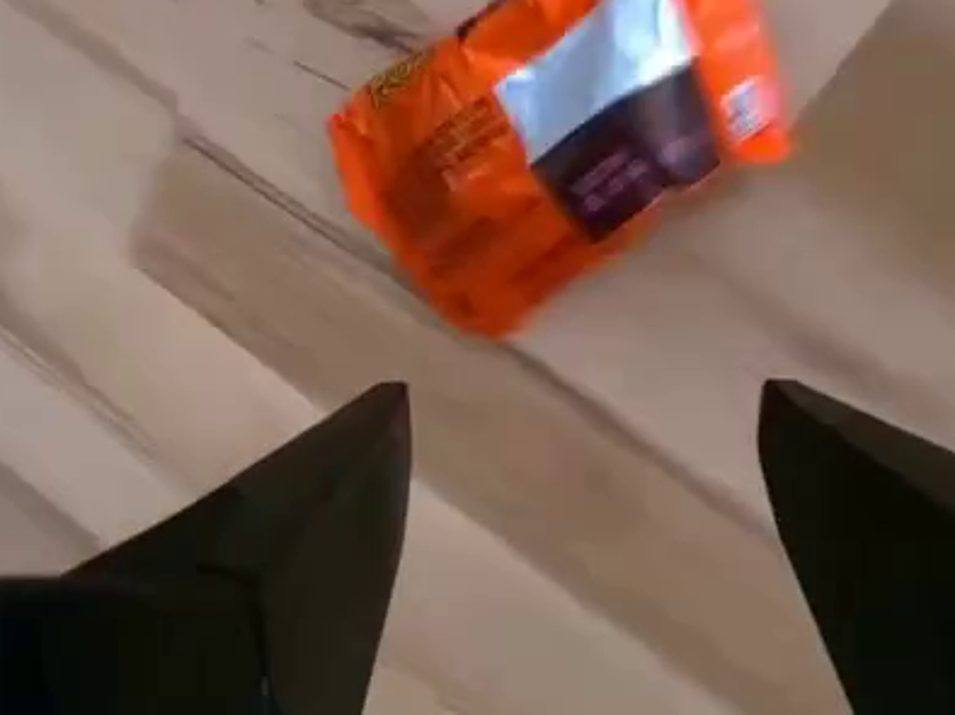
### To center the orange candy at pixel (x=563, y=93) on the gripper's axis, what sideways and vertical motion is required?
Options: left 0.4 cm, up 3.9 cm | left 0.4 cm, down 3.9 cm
left 0.4 cm, up 3.9 cm

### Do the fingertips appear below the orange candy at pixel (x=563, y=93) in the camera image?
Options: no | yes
yes

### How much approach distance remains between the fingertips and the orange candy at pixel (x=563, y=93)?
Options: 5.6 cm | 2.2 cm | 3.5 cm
3.5 cm

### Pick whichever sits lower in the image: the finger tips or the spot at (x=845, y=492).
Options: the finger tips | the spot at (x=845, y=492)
the spot at (x=845, y=492)

